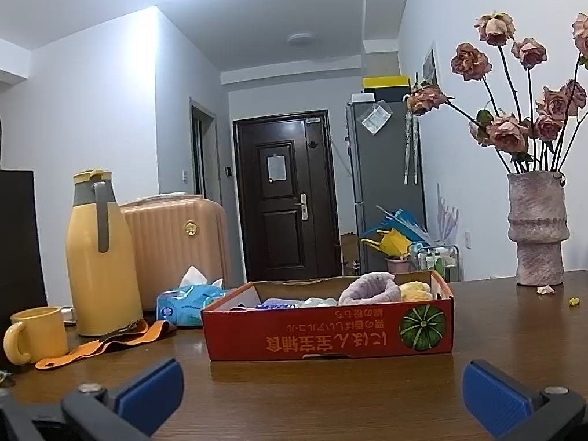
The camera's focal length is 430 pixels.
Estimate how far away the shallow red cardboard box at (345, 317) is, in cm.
56.5
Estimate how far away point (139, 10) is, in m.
2.873
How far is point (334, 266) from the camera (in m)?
5.285
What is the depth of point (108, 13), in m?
2.768
